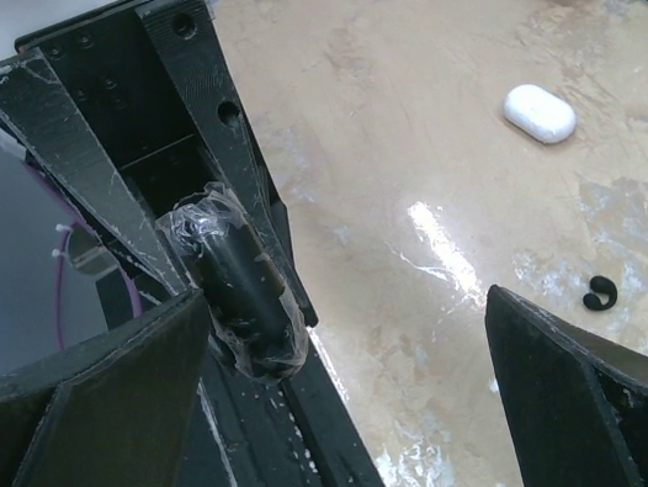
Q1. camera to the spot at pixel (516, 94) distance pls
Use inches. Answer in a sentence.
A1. The z-distance from the camera to the spot at pixel (516, 94) is 16.6 inches.

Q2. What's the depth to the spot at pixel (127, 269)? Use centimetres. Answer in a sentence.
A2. Measured from the camera, the spot at pixel (127, 269) is 20.2 centimetres away.

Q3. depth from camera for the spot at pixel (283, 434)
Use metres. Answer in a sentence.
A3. Along the camera's viewing axis, the spot at pixel (283, 434) is 0.383 metres out.

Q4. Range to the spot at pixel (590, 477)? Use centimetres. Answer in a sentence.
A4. Along the camera's viewing axis, the spot at pixel (590, 477) is 8.1 centimetres out.

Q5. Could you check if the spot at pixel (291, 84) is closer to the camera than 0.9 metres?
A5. Yes.

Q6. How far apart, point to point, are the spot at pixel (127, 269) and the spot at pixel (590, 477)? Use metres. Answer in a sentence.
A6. The spot at pixel (127, 269) and the spot at pixel (590, 477) are 0.177 metres apart.

